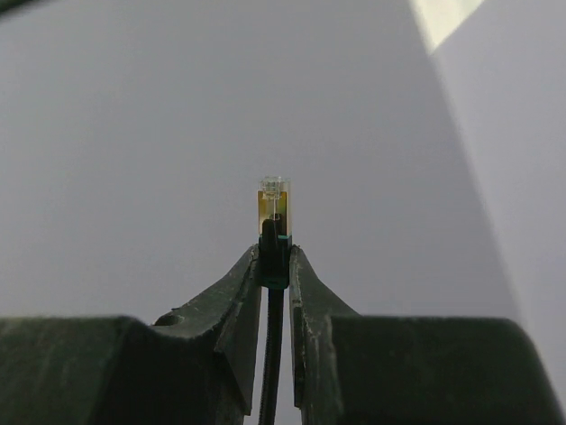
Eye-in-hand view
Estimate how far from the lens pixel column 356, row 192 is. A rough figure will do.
~582 mm
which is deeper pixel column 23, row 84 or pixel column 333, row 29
pixel column 333, row 29
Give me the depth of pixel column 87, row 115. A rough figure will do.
~521 mm
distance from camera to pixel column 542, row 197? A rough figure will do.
~490 mm
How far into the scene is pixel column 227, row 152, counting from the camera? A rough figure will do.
~552 mm
